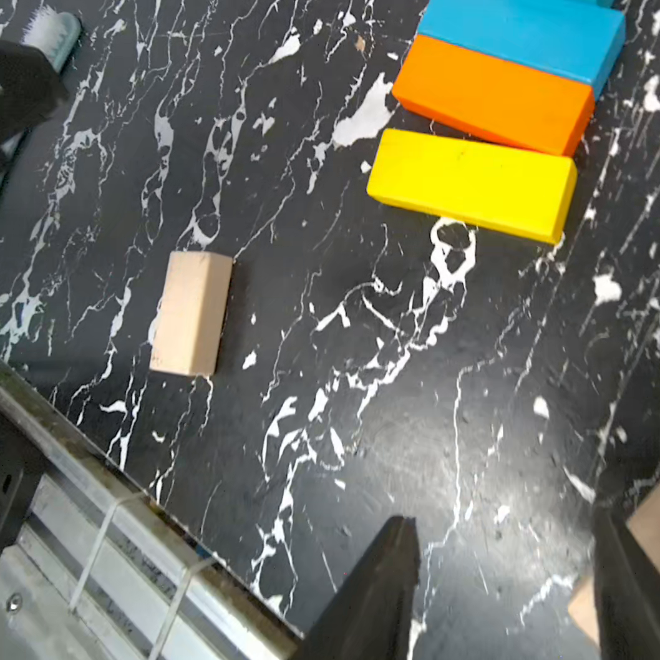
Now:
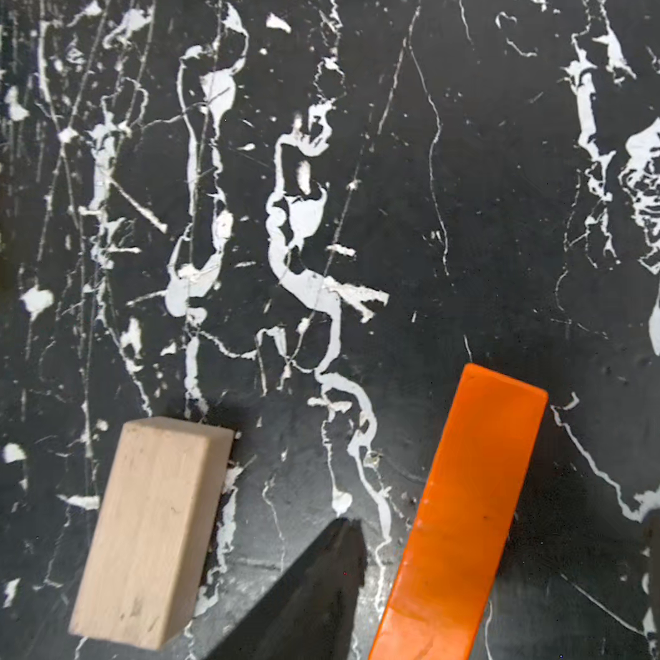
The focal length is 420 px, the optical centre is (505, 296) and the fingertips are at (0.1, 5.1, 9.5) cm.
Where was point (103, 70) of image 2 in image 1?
out of view
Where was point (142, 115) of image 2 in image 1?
out of view
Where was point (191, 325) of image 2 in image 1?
out of view
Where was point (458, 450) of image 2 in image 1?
out of view
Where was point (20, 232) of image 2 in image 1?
[614, 218]
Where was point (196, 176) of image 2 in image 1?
out of view
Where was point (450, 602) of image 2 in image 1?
out of view
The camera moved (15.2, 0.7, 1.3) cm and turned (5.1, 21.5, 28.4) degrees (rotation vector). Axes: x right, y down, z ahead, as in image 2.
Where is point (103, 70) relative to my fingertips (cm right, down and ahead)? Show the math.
Match in image 1: out of view, so can't triangulate
Depth ≈ 17.0 cm
Right of the camera ≈ -16.3 cm
Down from the camera ≈ -8.6 cm
Offset = (right, down, depth) - fingertips = (-16.3, -8.6, 17.0) - (0.1, 5.1, 9.5) = (-16.4, -13.7, 7.5) cm
Between the fingers? no
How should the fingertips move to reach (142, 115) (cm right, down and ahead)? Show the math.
Match in image 1: out of view, so can't triangulate
Depth ≈ 16.7 cm
Right of the camera ≈ -14.5 cm
Down from the camera ≈ -6.8 cm
Offset = (right, down, depth) - fingertips = (-14.5, -6.8, 16.7) - (0.1, 5.1, 9.5) = (-14.6, -11.9, 7.2) cm
Between the fingers? no
